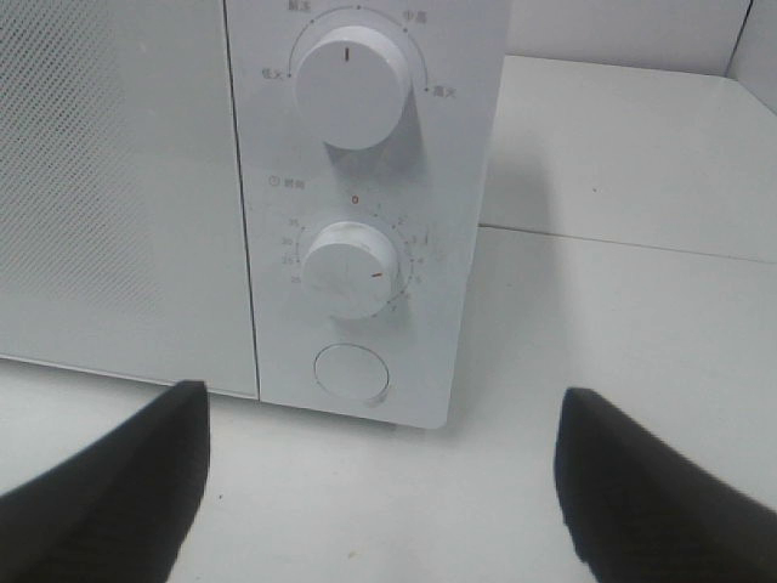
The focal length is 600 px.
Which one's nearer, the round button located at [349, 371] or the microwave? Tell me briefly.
Going with the microwave.
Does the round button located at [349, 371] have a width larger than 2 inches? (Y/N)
N
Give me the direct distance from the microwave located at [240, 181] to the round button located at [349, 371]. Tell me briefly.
Looks like 3.9 inches.
